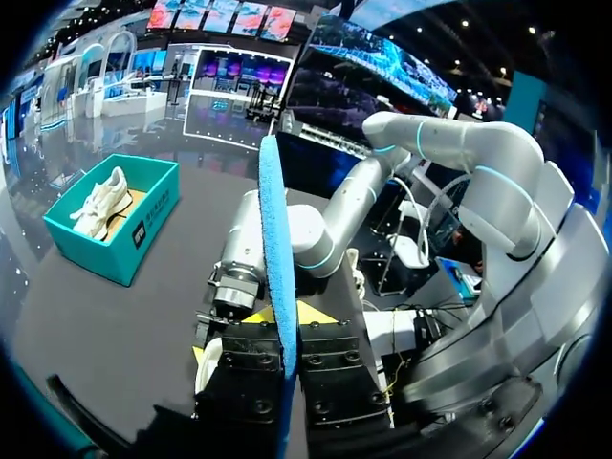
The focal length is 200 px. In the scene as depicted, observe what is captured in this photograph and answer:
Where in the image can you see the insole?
(278, 249)

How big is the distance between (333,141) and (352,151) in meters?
0.27

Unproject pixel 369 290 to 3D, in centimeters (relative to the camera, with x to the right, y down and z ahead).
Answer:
(61.9, 53.9, 165.4)

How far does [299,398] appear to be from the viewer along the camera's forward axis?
296 millimetres

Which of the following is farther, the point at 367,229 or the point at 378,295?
the point at 367,229

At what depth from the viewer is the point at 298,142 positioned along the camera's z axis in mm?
2069

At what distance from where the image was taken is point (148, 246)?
426 mm

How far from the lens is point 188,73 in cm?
361.7

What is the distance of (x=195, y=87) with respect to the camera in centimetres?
408.0

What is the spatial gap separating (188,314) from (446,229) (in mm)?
2364

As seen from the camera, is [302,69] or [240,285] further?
[302,69]

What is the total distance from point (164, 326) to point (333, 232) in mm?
414

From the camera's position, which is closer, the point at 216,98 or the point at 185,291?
the point at 185,291

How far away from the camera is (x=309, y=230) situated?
368mm

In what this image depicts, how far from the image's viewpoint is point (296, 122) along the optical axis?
208.3 cm

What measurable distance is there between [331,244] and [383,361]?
0.64m

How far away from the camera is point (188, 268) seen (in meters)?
0.45

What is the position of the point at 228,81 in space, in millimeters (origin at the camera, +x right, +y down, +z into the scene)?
(-1929, -3989, 4174)
